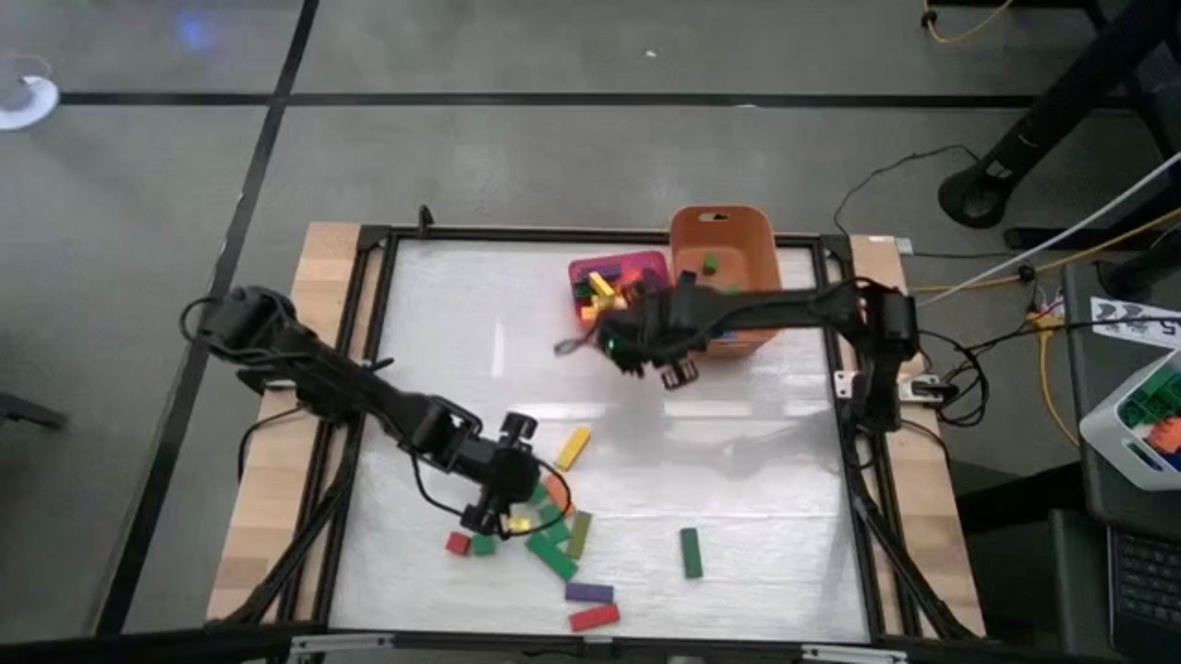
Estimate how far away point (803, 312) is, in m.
0.689
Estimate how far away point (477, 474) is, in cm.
73.6
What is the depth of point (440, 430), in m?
0.737
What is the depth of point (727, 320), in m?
0.722
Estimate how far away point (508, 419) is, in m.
0.894
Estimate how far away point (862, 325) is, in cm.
67.8
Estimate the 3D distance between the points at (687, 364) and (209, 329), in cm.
63.6
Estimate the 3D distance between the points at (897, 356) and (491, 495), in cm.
57.7
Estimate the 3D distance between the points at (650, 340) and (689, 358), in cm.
16.8
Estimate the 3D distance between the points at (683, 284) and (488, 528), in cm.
43.4
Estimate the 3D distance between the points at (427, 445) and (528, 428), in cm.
18.4
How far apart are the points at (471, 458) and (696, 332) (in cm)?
32.1
